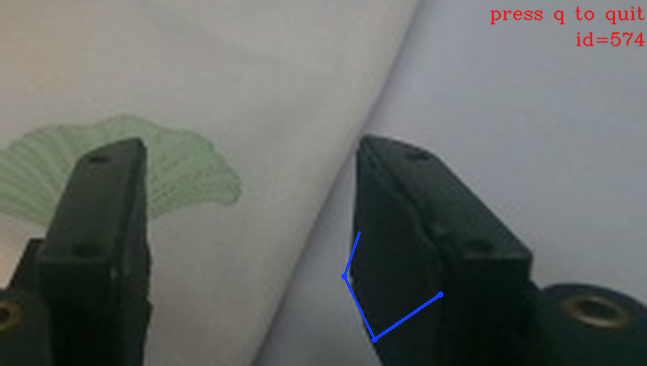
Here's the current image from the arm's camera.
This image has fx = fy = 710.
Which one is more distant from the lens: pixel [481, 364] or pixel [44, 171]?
pixel [44, 171]

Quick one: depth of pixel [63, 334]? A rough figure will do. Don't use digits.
seven centimetres

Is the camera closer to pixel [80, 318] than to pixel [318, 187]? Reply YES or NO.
YES

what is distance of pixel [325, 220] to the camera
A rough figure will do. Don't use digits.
sixteen centimetres

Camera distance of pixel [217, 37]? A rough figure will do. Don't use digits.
eighteen centimetres

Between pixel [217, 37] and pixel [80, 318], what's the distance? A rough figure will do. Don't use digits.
twelve centimetres

